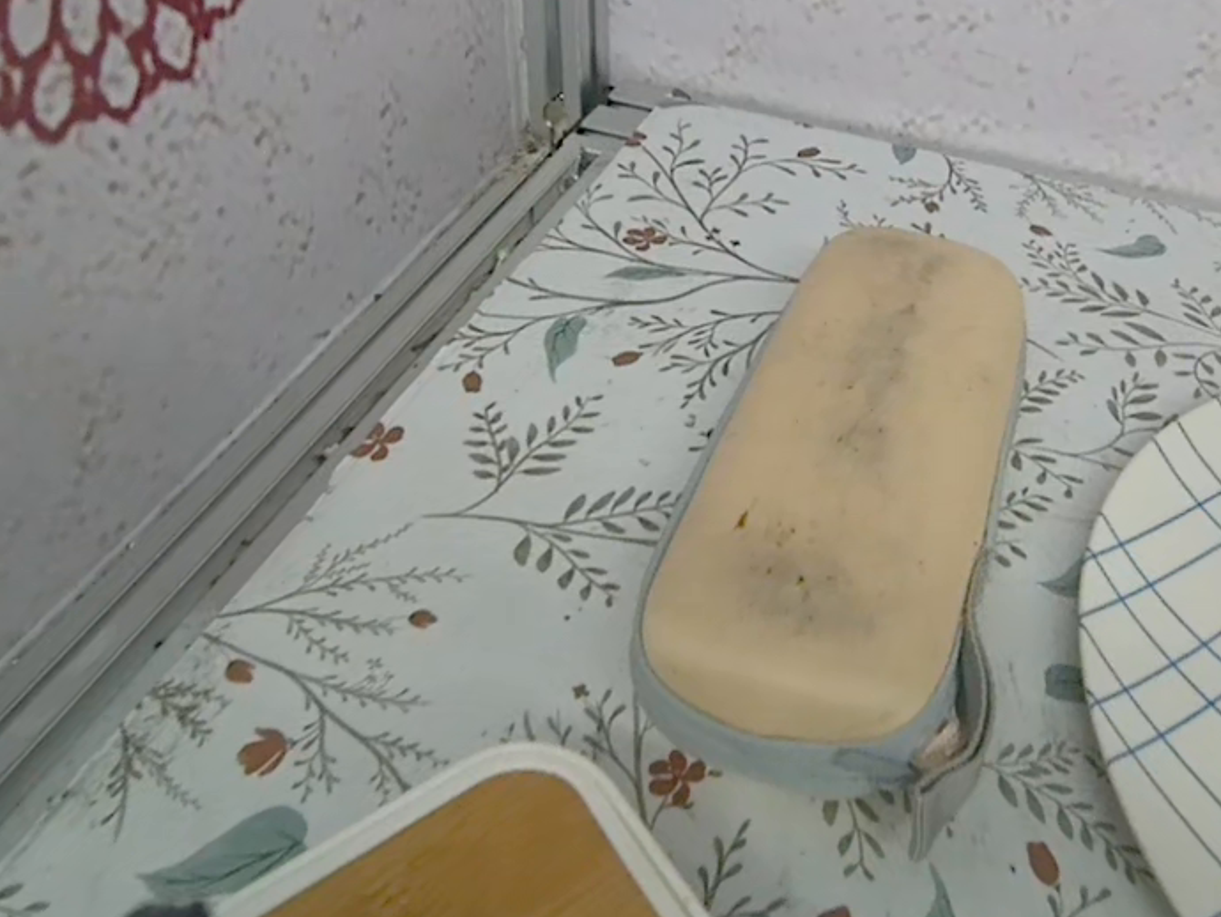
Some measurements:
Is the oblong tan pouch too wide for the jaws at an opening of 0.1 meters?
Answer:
No
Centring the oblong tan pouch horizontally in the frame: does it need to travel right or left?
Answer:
Left
